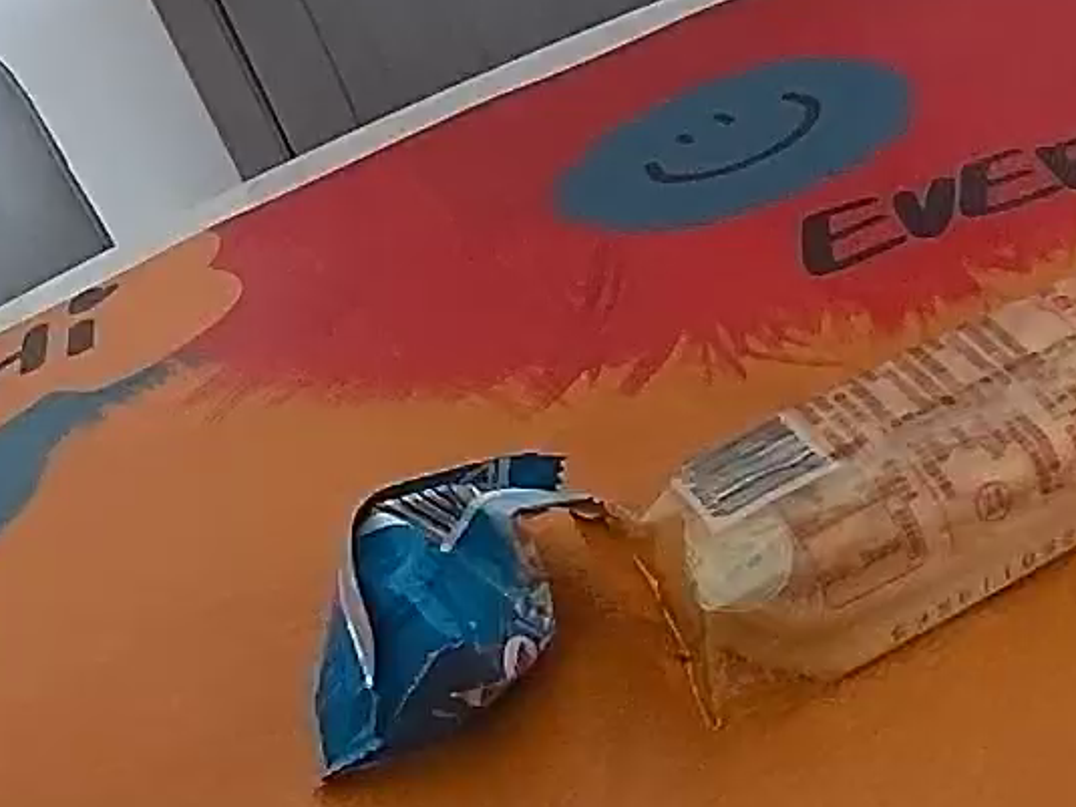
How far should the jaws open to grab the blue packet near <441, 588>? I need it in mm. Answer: About 31 millimeters
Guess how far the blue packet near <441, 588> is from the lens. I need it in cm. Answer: About 20.7 centimeters
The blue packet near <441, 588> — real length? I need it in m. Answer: About 0.043 meters
